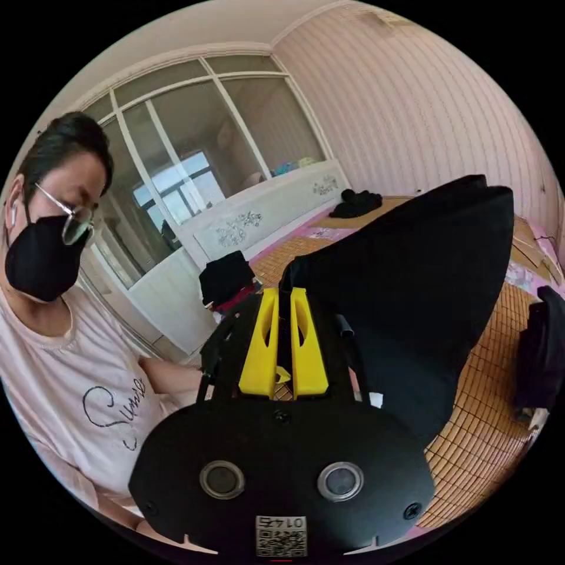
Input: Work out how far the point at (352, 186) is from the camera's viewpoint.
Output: roughly 68.1 in
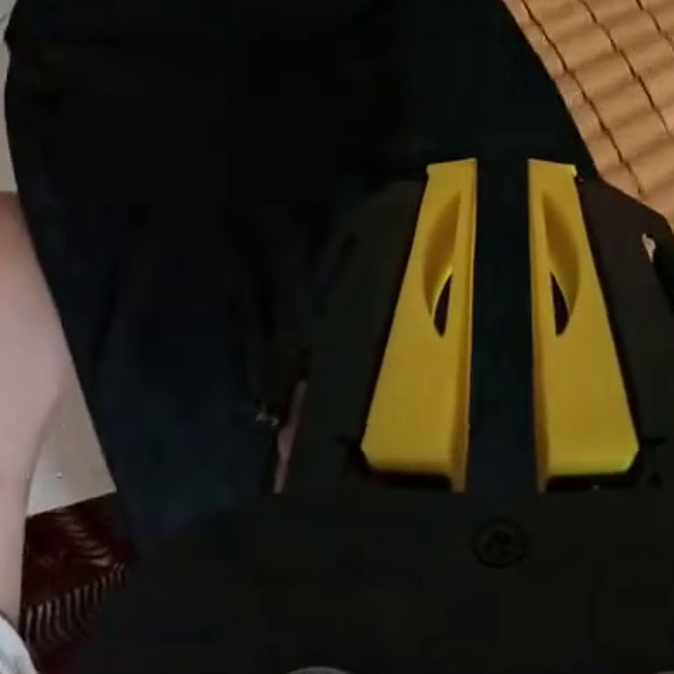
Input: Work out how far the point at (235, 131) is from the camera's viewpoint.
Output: roughly 10.3 in
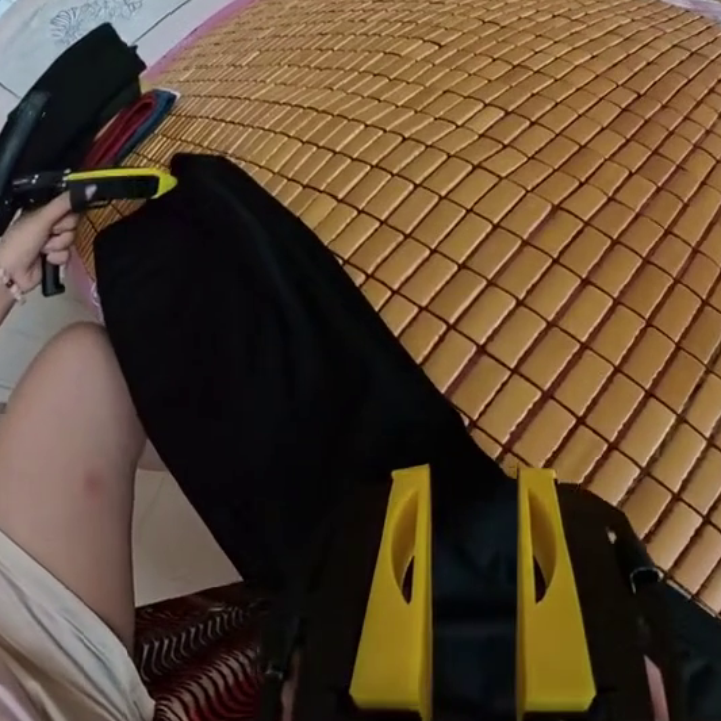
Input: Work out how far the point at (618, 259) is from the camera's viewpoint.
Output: roughly 8.8 in
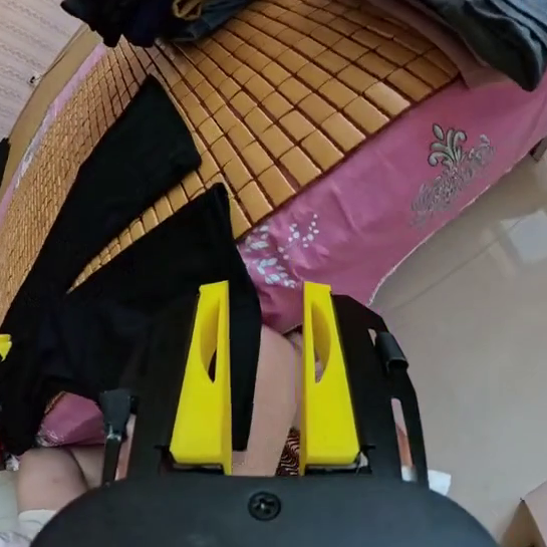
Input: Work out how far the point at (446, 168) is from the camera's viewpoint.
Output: roughly 9.2 in
